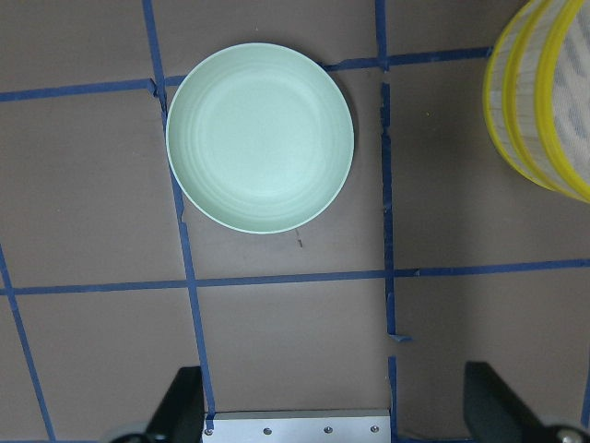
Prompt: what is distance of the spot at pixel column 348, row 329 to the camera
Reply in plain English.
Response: The depth of the spot at pixel column 348, row 329 is 53.5 centimeters.

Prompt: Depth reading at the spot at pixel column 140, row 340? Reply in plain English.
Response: The range from the camera to the spot at pixel column 140, row 340 is 56.0 centimeters.

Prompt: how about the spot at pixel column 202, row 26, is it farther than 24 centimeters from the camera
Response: yes

